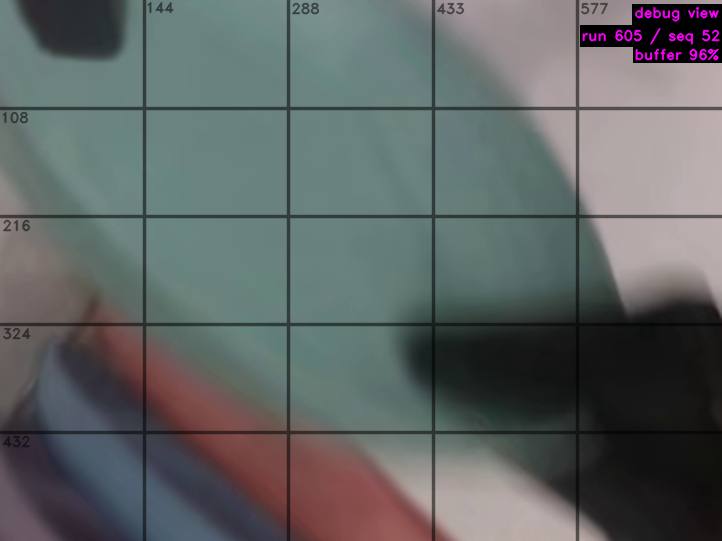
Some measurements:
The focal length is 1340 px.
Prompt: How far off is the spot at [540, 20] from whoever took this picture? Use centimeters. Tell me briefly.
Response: Maybe 66.1 centimetres.

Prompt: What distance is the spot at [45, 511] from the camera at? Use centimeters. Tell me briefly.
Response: About 41.9 centimetres from the camera.

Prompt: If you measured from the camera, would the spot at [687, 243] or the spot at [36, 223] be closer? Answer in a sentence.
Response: The closer one is the spot at [36, 223].

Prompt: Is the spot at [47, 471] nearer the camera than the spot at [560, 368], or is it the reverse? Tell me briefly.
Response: Should be the spot at [560, 368].

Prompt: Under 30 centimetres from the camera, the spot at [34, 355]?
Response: No.

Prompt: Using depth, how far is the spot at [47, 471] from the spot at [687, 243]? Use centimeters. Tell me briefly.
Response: Straight line: 50.6 centimetres.

